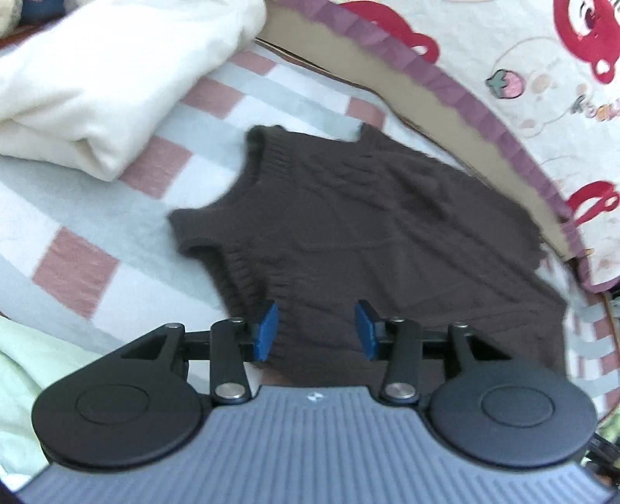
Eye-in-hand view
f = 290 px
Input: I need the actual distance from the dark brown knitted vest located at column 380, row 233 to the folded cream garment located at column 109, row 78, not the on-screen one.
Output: 28.7cm
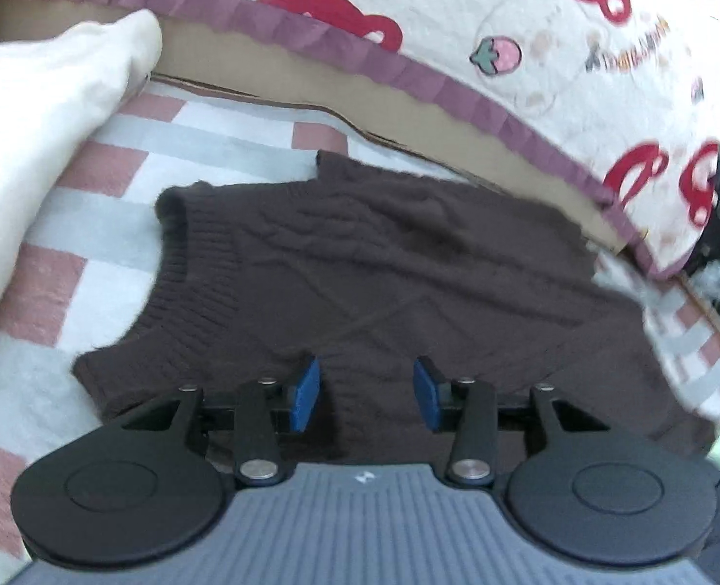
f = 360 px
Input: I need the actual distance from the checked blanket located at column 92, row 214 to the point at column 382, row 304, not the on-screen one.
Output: 21.6cm
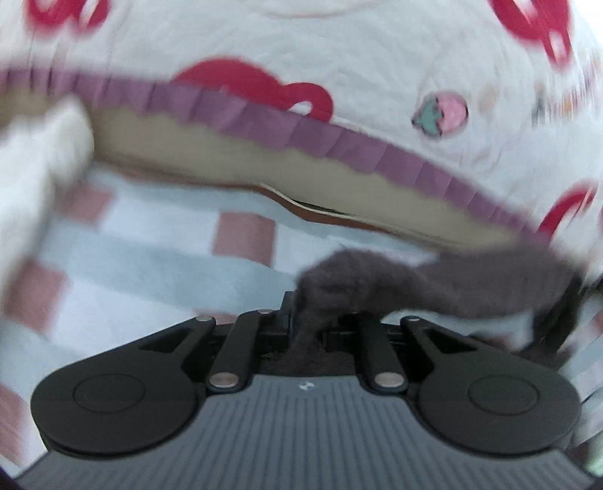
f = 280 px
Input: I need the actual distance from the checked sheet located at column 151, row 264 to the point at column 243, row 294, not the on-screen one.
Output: 9.3cm
